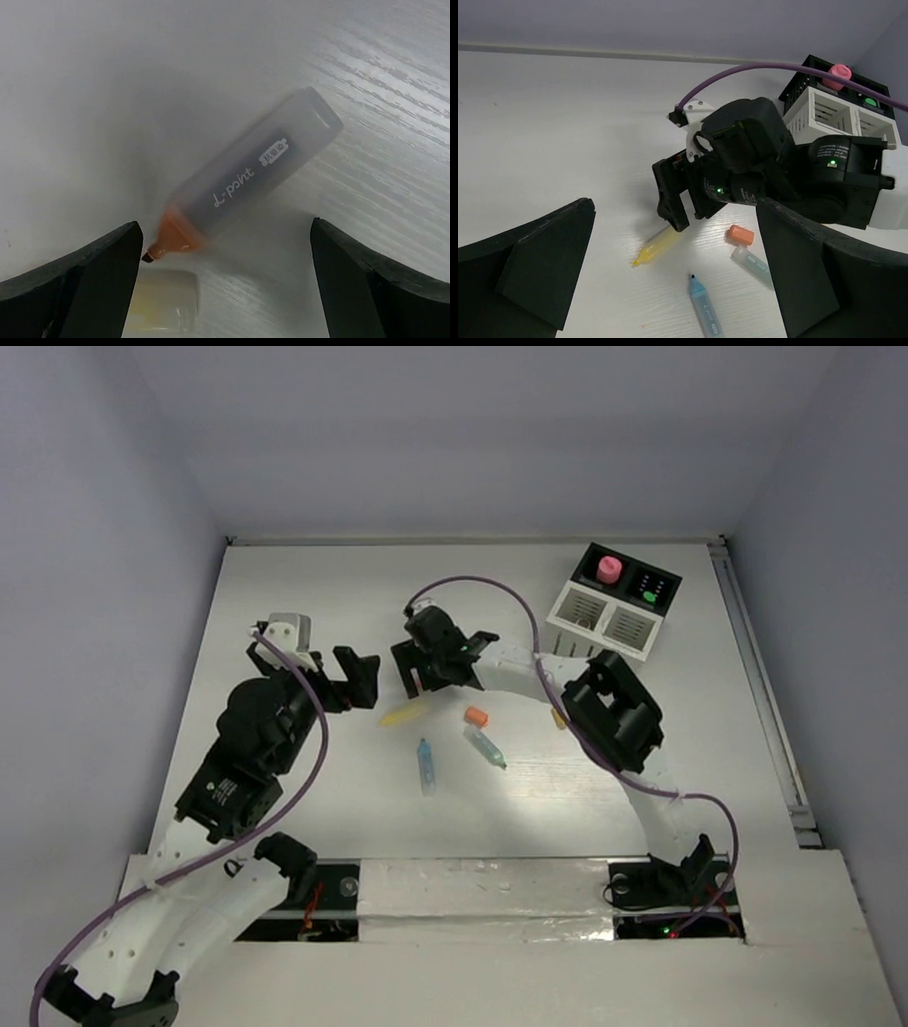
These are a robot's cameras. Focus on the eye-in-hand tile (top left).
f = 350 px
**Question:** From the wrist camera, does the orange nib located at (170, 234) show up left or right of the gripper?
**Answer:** Left.

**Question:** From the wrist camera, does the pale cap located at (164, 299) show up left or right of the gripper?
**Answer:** Left.

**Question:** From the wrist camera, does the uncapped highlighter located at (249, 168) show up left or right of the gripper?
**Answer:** Right.

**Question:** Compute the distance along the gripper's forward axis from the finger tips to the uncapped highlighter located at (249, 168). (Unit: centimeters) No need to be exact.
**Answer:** 2 cm.

